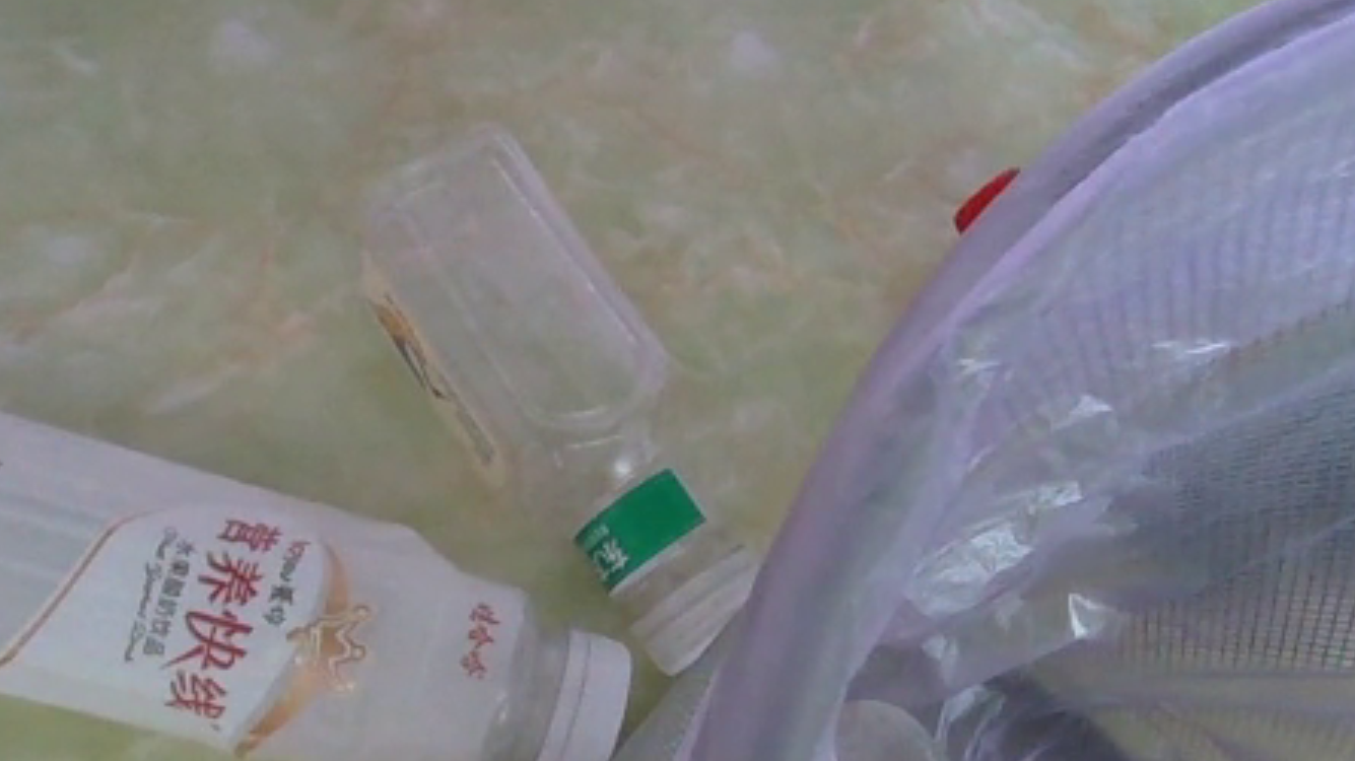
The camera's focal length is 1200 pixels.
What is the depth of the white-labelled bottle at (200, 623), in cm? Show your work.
True size: about 6.3 cm
Edges: (173, 732), (237, 482)
Apparent size = sqrt((237 - 173)^2 + (732 - 482)^2) = 258 px
Depth = focal length * true size / apparent size = 1200 * 6.3 / 258 = 29.3 cm
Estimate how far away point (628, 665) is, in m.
0.317
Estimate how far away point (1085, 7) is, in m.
0.506
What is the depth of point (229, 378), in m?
0.364
